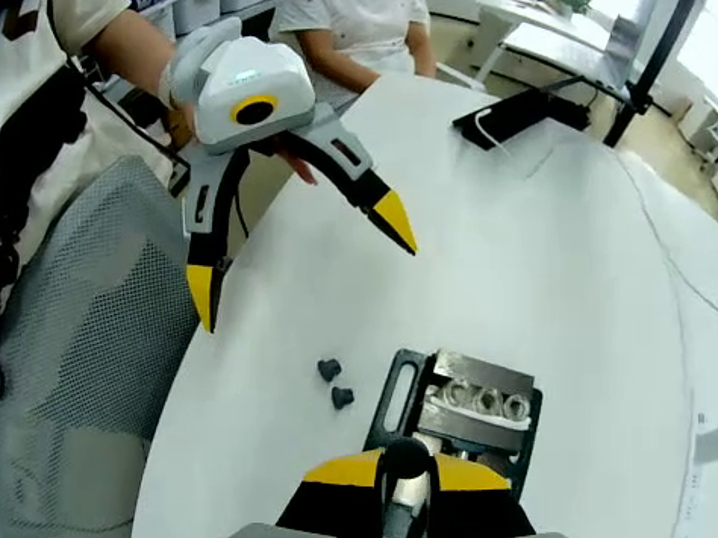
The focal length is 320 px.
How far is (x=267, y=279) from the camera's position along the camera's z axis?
299 mm

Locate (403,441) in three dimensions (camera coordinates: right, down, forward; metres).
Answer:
(0.017, 0.069, 0.115)

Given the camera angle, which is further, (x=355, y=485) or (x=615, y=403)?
(x=615, y=403)

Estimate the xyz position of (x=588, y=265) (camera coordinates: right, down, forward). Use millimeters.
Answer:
(266, -10, 306)

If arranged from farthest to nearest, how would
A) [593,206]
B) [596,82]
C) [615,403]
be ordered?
[596,82]
[593,206]
[615,403]

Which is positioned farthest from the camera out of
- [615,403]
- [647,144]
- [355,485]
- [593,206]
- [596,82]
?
[647,144]

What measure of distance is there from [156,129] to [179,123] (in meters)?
0.133

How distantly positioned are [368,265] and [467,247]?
104 millimetres

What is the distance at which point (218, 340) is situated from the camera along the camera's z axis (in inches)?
10.57

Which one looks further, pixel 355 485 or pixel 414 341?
pixel 414 341

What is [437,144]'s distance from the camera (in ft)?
1.333

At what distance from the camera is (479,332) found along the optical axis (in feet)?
0.881

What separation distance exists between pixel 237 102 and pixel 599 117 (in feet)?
9.056

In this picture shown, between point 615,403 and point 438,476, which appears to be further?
point 615,403

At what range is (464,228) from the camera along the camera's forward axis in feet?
1.082

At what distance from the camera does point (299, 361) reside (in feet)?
0.847

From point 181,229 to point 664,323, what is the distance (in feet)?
1.834

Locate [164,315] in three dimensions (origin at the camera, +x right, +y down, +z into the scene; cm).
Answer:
(-19.5, 4.1, 27.5)

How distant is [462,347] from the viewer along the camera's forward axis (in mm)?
262

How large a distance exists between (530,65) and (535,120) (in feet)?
9.702

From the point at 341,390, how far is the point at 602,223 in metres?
0.392

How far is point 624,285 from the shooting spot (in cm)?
29.2

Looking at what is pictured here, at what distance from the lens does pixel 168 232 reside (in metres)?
0.262
